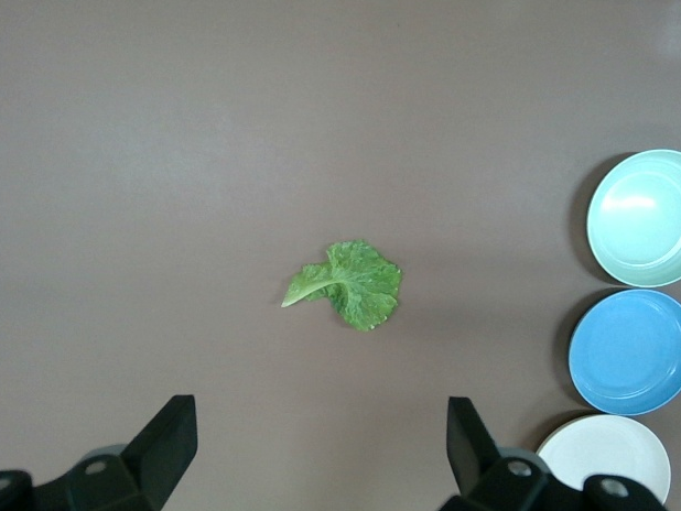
1. For this image, determine the depth of the surface at (492,176).
a: 241.1 centimetres
b: 61.7 centimetres
c: 31.2 centimetres
d: 121.9 centimetres
b
2. What is the distance between the surface at (175,358) and the surface at (180,231), measured point to point?
a: 19.0 centimetres
b: 10.4 centimetres
a
3. Let me know the depth of the surface at (431,293).
a: 36.4 centimetres
b: 63.6 centimetres
b
